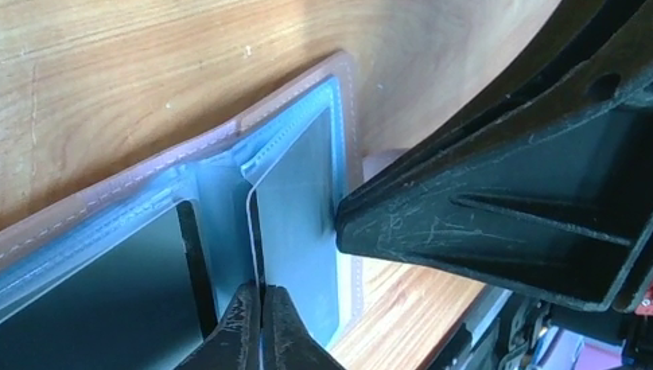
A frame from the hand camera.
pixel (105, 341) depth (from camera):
5in.
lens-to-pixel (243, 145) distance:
6in.
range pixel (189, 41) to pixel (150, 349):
3in.
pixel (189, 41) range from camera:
5in.
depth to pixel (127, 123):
5in.
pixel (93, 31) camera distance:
4in.
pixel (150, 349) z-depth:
5in.
